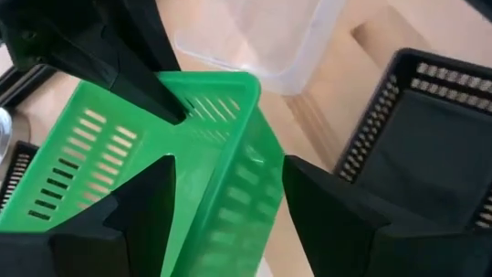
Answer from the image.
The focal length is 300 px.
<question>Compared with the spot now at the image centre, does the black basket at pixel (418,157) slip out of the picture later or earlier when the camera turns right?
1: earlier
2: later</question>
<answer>2</answer>
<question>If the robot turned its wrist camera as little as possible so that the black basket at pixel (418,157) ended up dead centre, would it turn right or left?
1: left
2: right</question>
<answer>2</answer>
